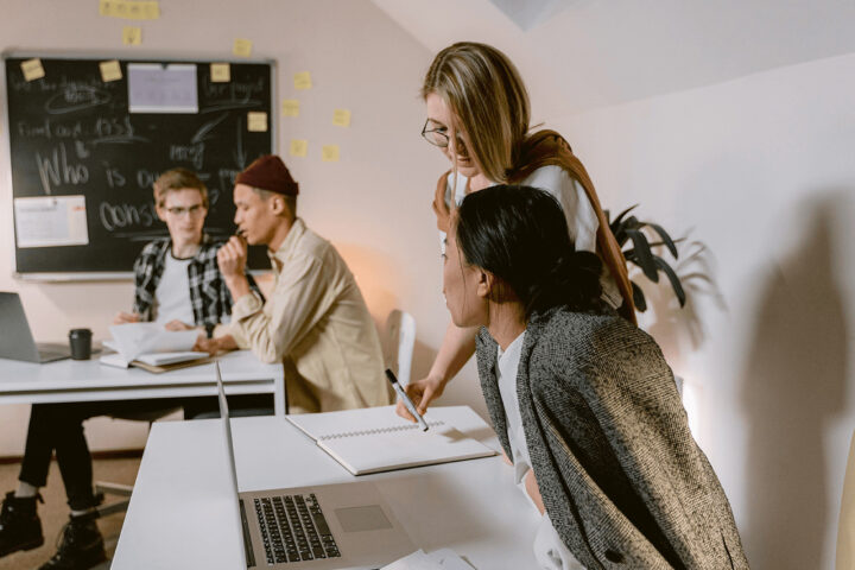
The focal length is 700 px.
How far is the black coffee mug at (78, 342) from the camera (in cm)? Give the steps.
Edge pixels: (80, 328), (80, 360)
Actual size ≈ 10.6 cm
Size in pixels = 360 - 328 = 32 px
Depth = focal length * actual size / size in pixels = 700 * 10.6 / 32 = 231.9 cm
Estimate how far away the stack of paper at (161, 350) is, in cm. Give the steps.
Edge pixels: (104, 342), (208, 355)
Actual size ≈ 33.2 cm
Size in pixels = sqrt((208 - 104)^2 + (355 - 342)^2) = 105 px
Depth = focal length * actual size / size in pixels = 700 * 33.2 / 105 = 221.3 cm
